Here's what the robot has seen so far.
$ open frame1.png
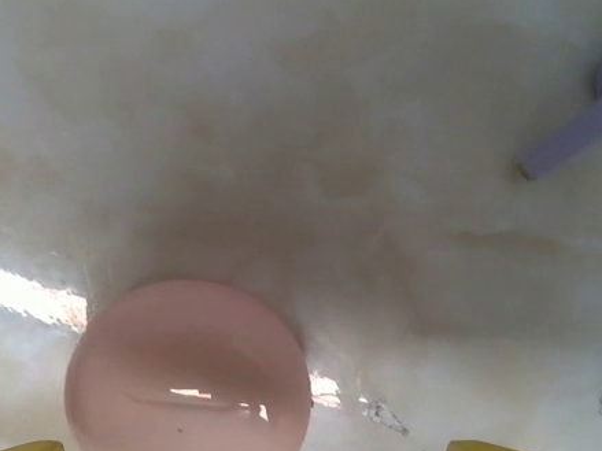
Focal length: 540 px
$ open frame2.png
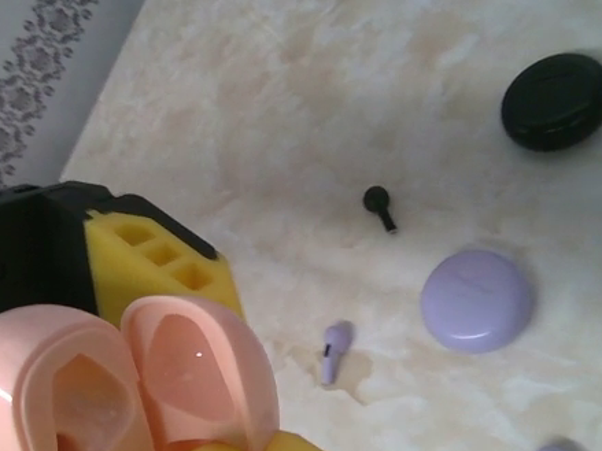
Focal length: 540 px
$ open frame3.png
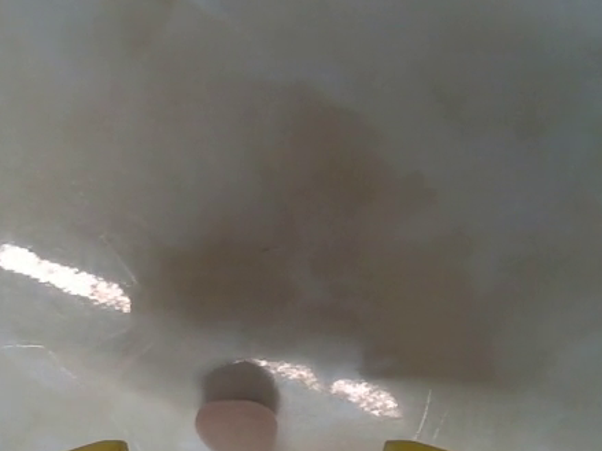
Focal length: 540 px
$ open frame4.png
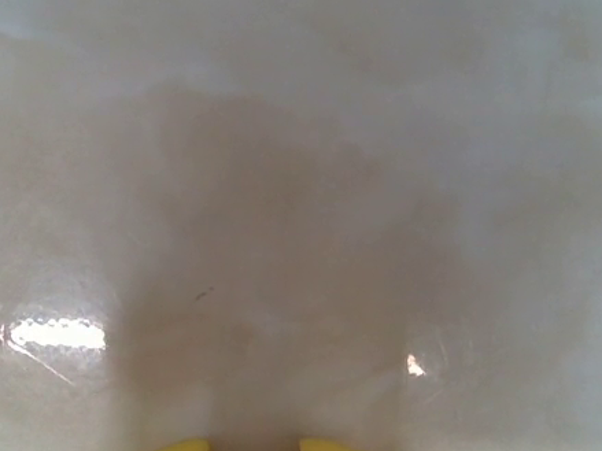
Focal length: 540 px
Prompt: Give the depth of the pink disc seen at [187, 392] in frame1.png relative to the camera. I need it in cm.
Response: 10.7

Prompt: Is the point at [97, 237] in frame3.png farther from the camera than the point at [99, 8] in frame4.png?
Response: Yes

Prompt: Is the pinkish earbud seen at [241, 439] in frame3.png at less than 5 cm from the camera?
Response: No

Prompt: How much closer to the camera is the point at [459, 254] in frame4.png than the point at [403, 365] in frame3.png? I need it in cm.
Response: 2.6

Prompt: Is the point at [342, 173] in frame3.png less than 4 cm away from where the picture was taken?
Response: No

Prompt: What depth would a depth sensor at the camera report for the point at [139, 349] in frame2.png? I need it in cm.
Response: 9.4

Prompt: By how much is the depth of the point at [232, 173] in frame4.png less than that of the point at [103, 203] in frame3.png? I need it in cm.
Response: 2.4

